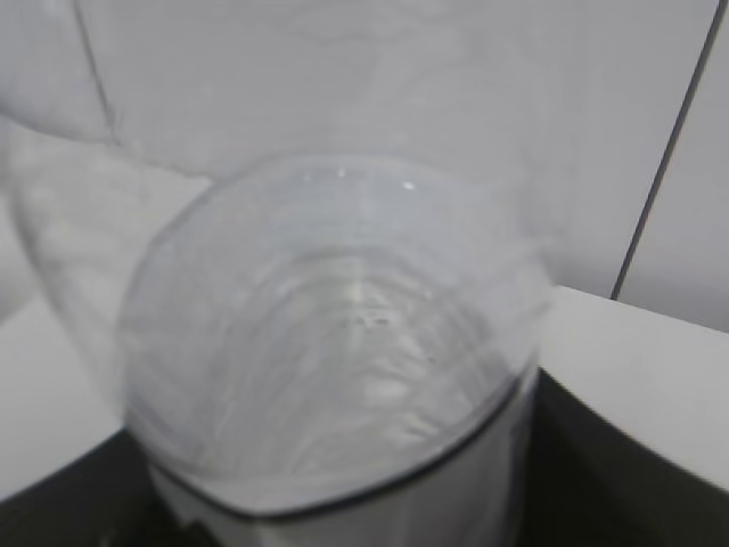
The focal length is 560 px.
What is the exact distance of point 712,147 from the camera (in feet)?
0.92

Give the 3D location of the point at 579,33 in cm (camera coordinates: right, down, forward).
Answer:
(10.6, -11.0, 28.3)

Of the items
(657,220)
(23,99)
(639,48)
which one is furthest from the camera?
(23,99)

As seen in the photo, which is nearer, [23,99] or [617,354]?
[617,354]

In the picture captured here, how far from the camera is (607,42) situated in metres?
0.28

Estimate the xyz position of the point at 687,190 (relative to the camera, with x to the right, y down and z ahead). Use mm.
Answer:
(173, -33, 304)

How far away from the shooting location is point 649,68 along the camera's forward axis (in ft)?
0.90

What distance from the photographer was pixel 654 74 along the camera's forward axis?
274 mm

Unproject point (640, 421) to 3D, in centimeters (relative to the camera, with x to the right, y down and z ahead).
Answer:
(13.8, 8.5, 28.4)

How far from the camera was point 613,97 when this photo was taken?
0.29 metres

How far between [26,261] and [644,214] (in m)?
0.40

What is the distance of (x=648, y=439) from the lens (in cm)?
27.6

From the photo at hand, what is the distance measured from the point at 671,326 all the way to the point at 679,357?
2.3cm

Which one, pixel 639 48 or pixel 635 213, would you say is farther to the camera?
pixel 635 213

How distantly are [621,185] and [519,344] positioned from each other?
0.11m

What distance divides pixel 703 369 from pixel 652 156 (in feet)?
0.39

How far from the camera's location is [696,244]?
0.32 metres

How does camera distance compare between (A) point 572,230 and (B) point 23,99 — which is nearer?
(A) point 572,230

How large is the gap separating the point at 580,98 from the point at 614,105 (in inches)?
0.69

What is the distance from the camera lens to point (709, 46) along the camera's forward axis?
25.0cm

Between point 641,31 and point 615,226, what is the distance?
4.57 inches

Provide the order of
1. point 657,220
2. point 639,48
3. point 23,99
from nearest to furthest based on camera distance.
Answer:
1. point 639,48
2. point 657,220
3. point 23,99

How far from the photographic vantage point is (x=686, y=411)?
287 millimetres
